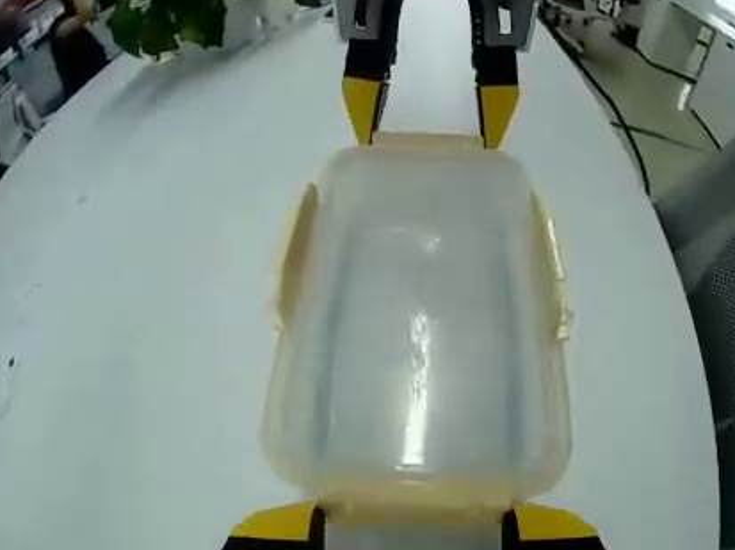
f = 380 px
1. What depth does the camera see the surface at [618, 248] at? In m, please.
0.235 metres
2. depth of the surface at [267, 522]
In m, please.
0.083 metres
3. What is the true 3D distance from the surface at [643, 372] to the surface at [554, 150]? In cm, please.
21.7 centimetres
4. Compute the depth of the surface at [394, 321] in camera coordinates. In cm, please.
20.6 centimetres
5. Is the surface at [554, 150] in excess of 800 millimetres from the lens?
no
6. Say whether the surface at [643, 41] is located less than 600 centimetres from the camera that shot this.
yes
